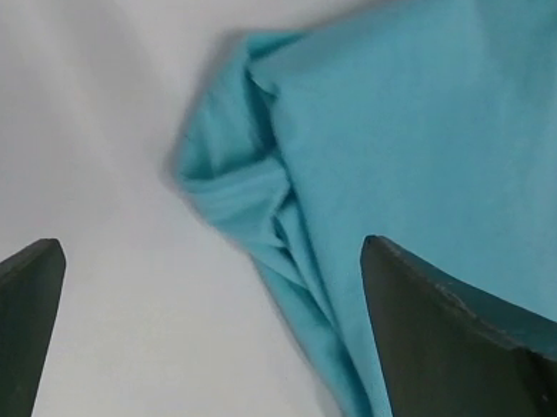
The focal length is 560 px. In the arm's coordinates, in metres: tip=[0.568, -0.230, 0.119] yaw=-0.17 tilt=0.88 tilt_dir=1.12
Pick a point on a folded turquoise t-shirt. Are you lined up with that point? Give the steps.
Folded turquoise t-shirt: pixel (453, 169)
Spot straight below the gripper: (140, 204)
Offset right in the picture ~ 0.154 m
Offset up in the picture ~ 0.012 m
Picture right, in the arm's axes = (cos(yaw), sin(yaw)) = (cos(-0.17), sin(-0.17)) = (0.986, -0.169)
Picture up, in the arm's axes = (-sin(yaw), cos(yaw)) = (0.169, 0.986)
Move = offset right * picture right + offset up * picture up = 0.154 * (0.986, -0.169) + 0.012 * (0.169, 0.986) = (0.154, -0.014) m
Target = tip + move = (0.568, -0.230) + (0.154, -0.014) = (0.722, -0.244) m
Length of the move = sqrt(0.154**2 + (-0.014)**2) = 0.155 m
Lined up (within 0.02 m)? 0.155 >= 0.02, so no
